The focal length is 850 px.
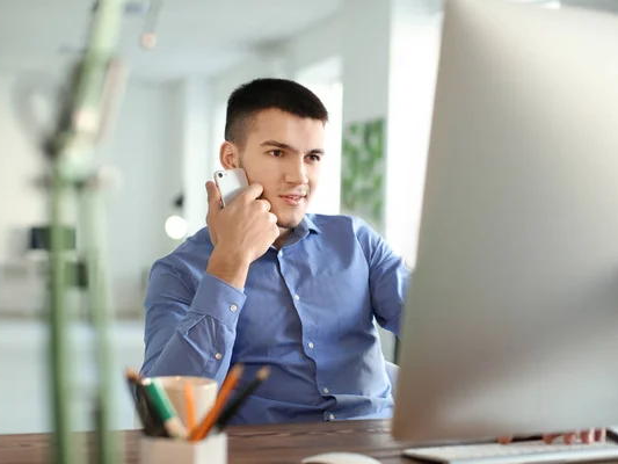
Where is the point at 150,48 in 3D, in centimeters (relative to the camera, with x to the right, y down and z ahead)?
(-151, -174, 801)

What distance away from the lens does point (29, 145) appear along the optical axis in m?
0.45

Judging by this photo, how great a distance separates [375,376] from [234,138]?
576 mm

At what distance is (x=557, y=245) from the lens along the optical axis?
0.77 m

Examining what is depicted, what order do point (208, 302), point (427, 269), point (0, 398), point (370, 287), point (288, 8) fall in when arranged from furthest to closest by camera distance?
point (288, 8), point (0, 398), point (370, 287), point (208, 302), point (427, 269)

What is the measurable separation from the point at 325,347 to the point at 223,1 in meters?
5.27

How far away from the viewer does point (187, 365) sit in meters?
1.38

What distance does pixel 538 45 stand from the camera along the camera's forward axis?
28.9 inches

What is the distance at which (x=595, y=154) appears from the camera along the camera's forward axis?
0.77m

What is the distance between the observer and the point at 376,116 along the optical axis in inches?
205

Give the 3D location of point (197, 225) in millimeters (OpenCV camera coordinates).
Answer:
(-1269, -73, 9628)

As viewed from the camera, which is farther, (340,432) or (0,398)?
(0,398)

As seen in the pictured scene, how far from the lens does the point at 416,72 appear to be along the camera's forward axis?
16.7 feet

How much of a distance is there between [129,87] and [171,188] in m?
1.29

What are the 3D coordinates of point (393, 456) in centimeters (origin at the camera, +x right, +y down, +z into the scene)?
(10, 27, 101)

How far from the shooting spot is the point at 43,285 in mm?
472

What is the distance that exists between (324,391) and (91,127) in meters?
1.12

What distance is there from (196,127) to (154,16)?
285cm

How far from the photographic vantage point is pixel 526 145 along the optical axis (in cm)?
73

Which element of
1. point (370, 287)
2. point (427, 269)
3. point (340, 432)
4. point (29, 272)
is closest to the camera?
point (427, 269)

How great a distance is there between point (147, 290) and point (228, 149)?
1.17 feet

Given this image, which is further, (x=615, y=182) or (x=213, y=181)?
(x=213, y=181)

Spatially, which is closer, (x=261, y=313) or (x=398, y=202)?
(x=261, y=313)
